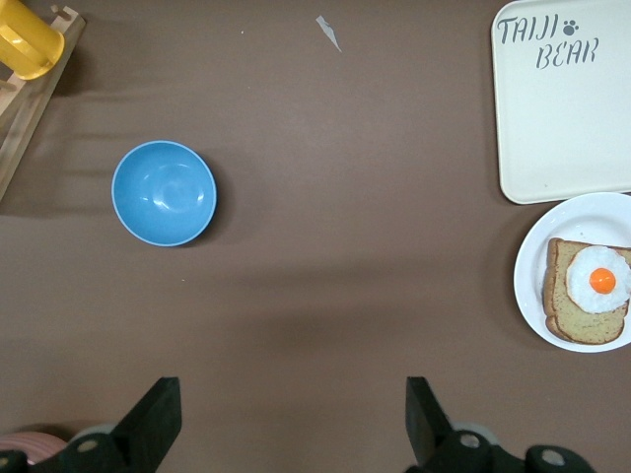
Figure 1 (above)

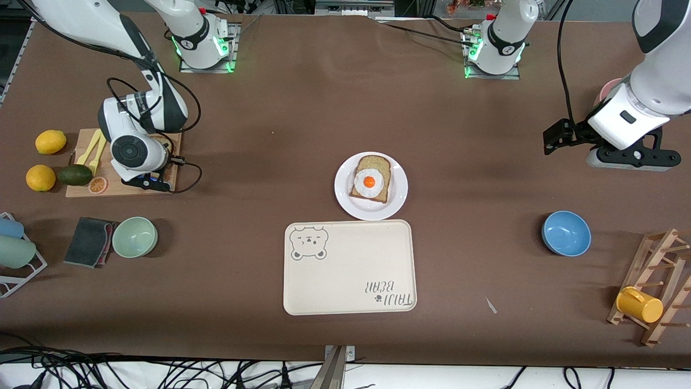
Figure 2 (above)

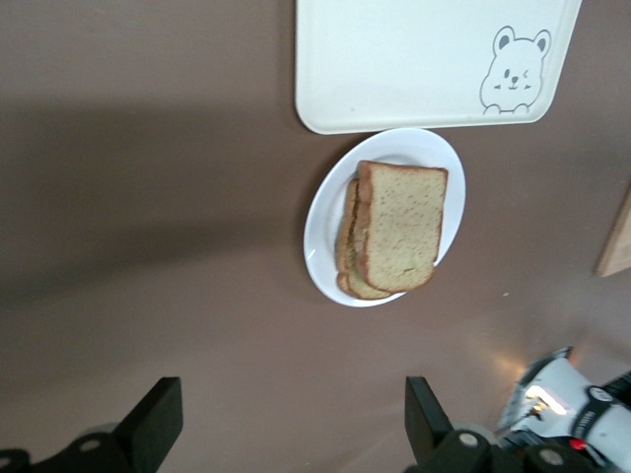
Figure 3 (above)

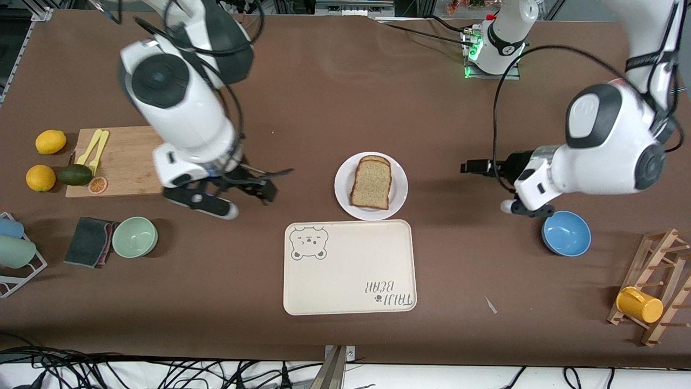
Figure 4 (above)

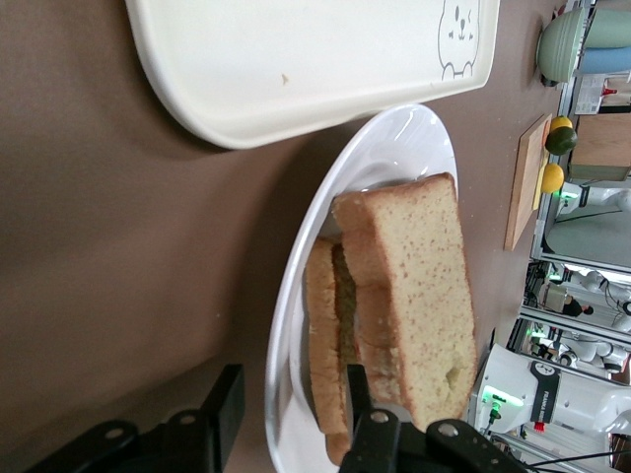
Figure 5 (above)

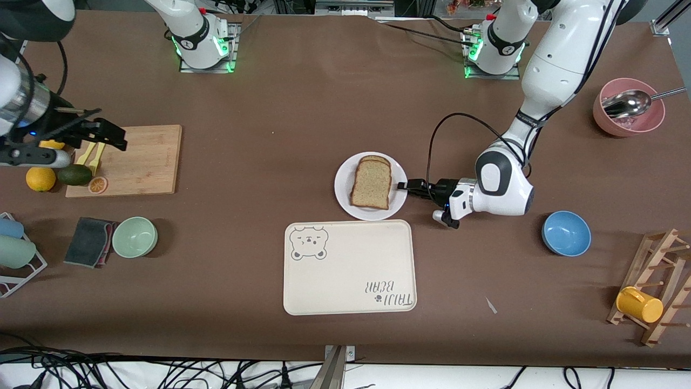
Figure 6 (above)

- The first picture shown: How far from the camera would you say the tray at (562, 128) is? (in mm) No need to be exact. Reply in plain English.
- The camera depth at the tray at (562, 128) is 516 millimetres.
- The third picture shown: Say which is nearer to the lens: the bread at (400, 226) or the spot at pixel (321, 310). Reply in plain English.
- Weighing the bread at (400, 226) against the spot at pixel (321, 310) for camera distance, the nearer is the bread at (400, 226).
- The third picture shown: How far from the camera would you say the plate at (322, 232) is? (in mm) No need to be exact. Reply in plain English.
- The depth of the plate at (322, 232) is 427 millimetres.
